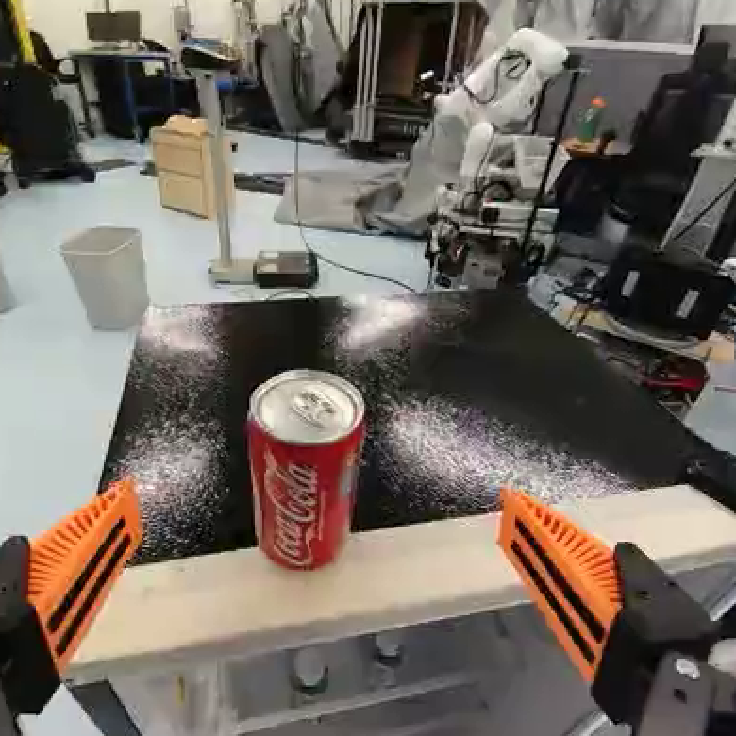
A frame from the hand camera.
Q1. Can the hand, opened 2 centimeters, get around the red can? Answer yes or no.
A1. No.

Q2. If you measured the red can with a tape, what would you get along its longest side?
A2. About 11.2 centimeters.

